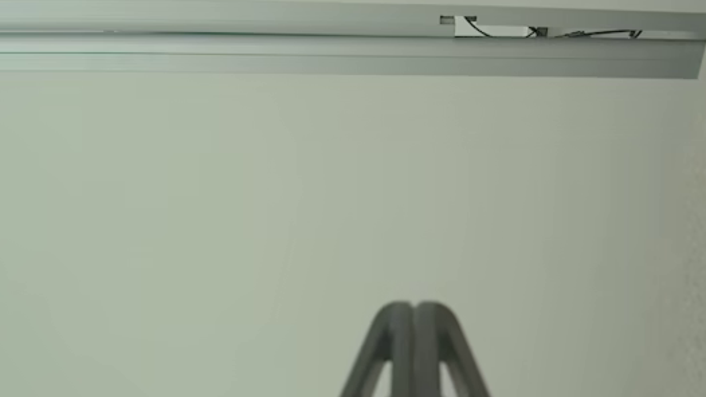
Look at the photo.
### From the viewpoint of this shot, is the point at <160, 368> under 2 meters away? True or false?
True

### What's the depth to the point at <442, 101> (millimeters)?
About 689 millimeters

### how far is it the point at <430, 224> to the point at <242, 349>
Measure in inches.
About 12.7 inches

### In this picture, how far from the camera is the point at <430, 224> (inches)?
About 29.9 inches

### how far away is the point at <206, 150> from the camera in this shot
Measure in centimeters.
About 74.7 centimeters

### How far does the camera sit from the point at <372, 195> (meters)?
About 0.749 meters

